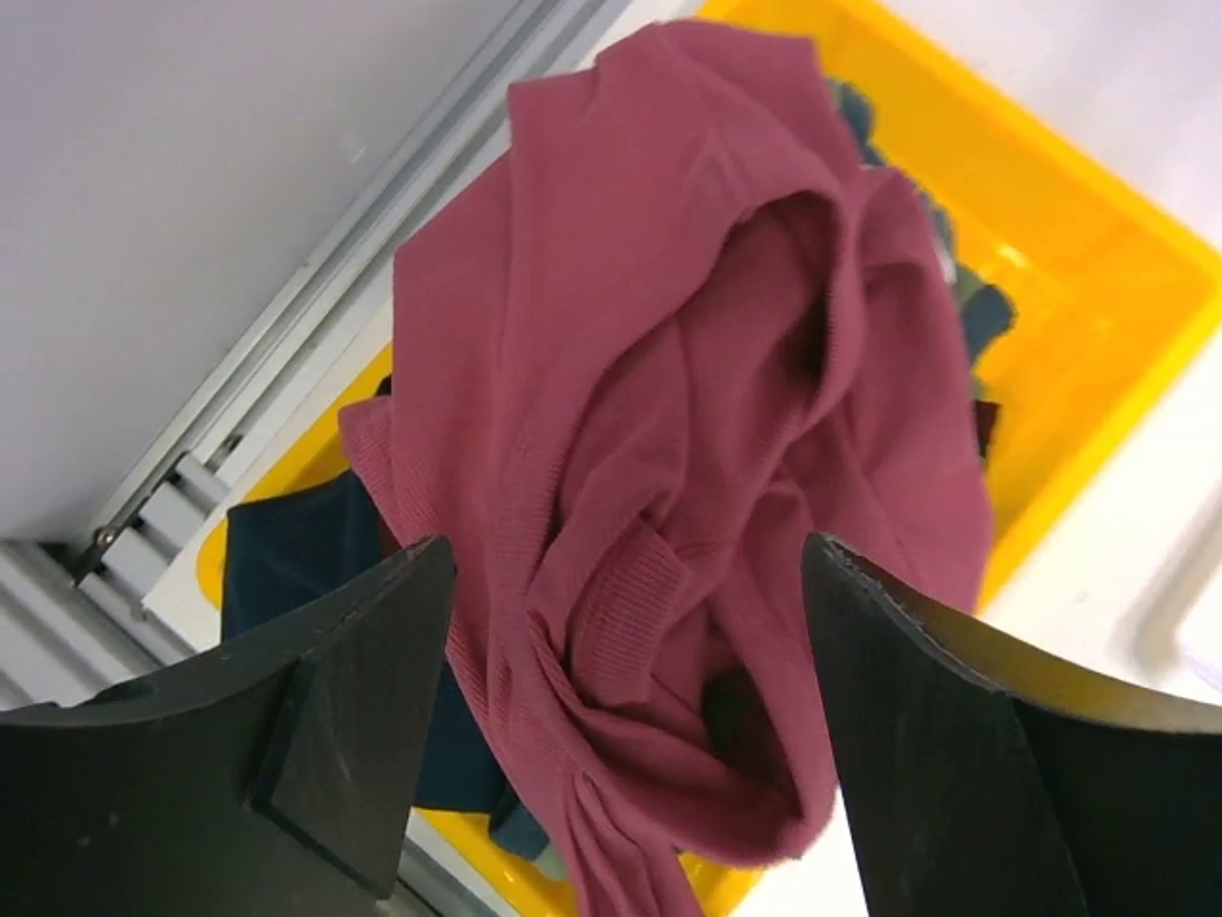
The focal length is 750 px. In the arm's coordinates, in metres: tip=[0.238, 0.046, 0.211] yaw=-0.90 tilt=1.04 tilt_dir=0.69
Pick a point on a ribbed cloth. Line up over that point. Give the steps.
Ribbed cloth: at (680, 354)
Going straight down, the gripper lands at: (630, 561)
Error right in the image ≈ 0.013 m
Error up in the image ≈ 0.052 m
Image right, in the arm's axes = (cos(yaw), sin(yaw)) = (cos(-0.90), sin(-0.90)) = (0.622, -0.783)
Image up, in the arm's axes = (-sin(yaw), cos(yaw)) = (0.783, 0.622)
Move = error right × image right + error up × image up = 0.013 × (0.622, -0.783) + 0.052 × (0.783, 0.622) = (0.049, 0.022) m
New position = tip + move = (0.238, 0.046) + (0.049, 0.022) = (0.287, 0.068) m
Distance to move = √(0.049² + 0.022²) = 0.054 m
Lined up to begin with (within 0.02 m)? 0.054 ≥ 0.02, so no
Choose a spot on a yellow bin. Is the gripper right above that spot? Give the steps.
Yellow bin: at (1110, 281)
Going straight down, the gripper lands at: (630, 561)
Error right in the image ≈ 0.208 m
Error up in the image ≈ 0.125 m
Image right, in the arm's axes = (cos(yaw), sin(yaw)) = (cos(-0.90), sin(-0.90)) = (0.622, -0.783)
Image up, in the arm's axes = (-sin(yaw), cos(yaw)) = (0.783, 0.622)
Move = error right × image right + error up × image up = 0.208 × (0.622, -0.783) + 0.125 × (0.783, 0.622) = (0.227, -0.085) m
New position = tip + move = (0.238, 0.046) + (0.227, -0.085) = (0.465, -0.039) m
Distance to move = √(0.227² + (-0.085)²) = 0.242 m
Lined up (within 0.02 m)? 0.242 ≥ 0.02, so no
